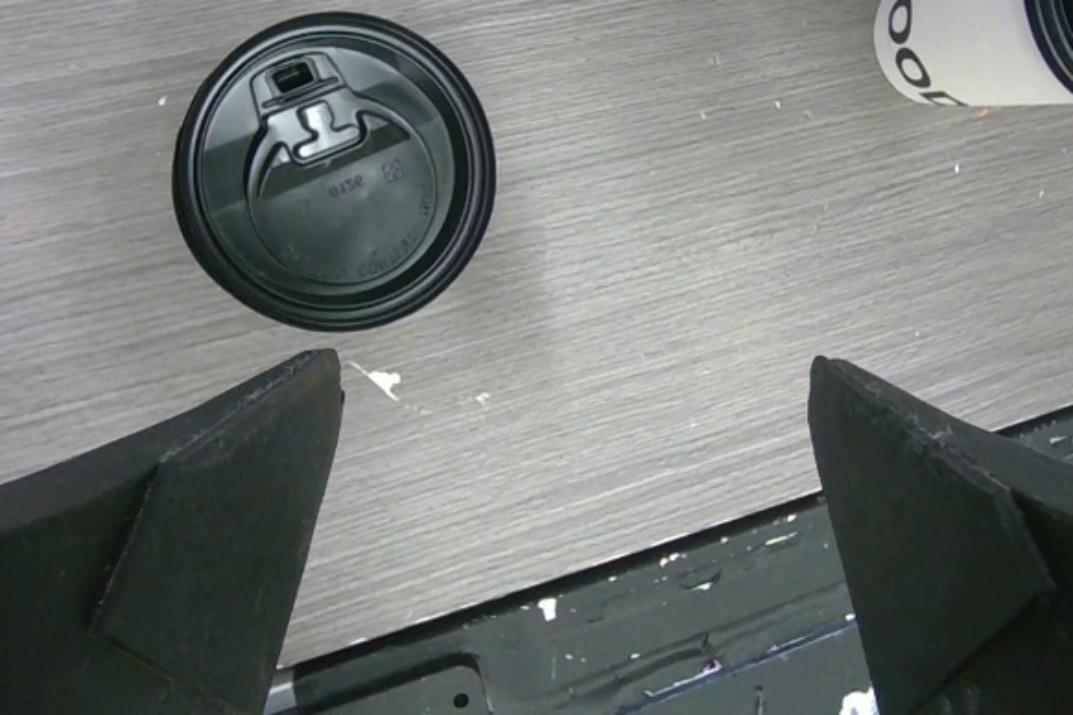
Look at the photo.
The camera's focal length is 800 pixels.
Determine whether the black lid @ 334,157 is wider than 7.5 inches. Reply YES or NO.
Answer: NO
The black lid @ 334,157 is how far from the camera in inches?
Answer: Approximately 9.4 inches.
